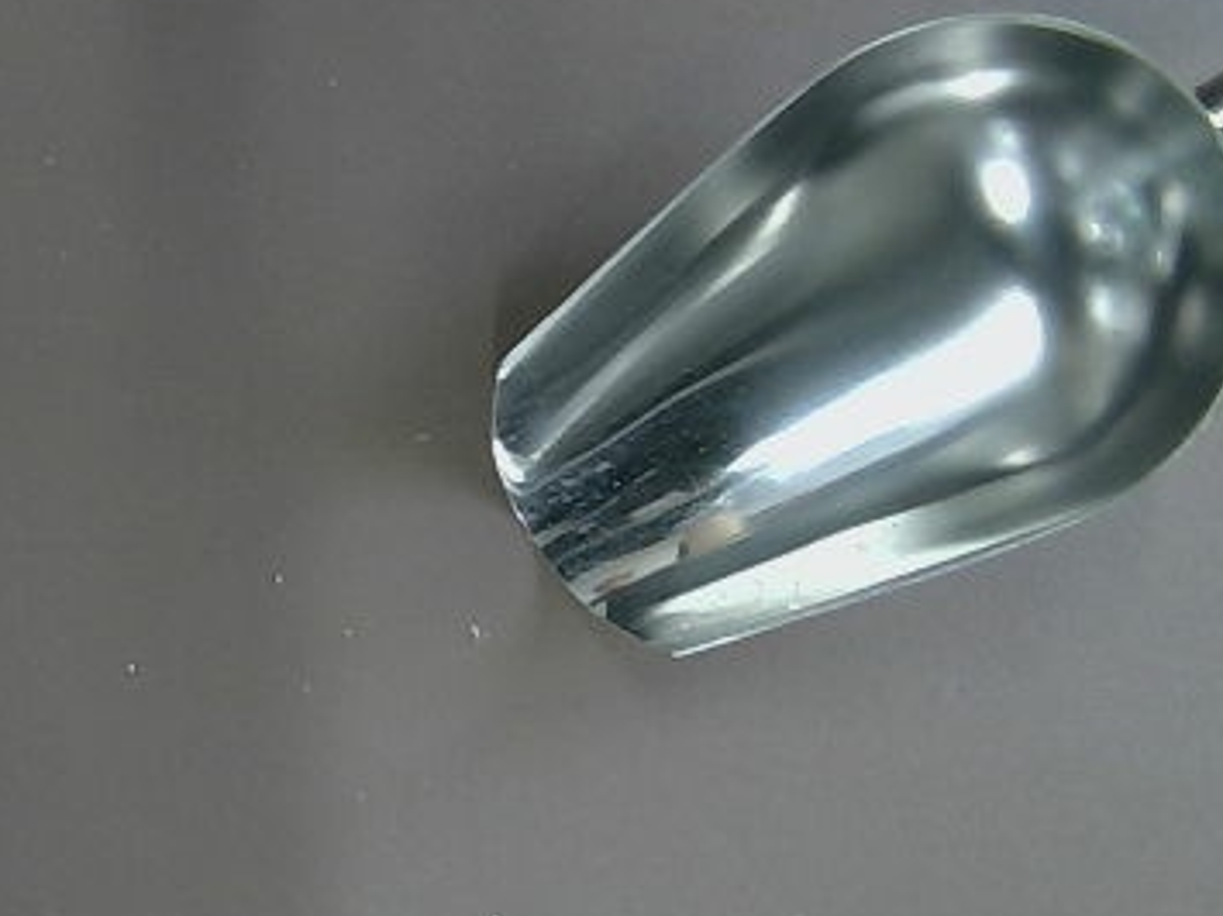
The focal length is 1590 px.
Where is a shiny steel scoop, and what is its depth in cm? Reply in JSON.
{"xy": [869, 328], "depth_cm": 30.7}
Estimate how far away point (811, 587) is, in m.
0.318
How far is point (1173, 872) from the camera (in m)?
0.340
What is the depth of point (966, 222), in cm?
30.4
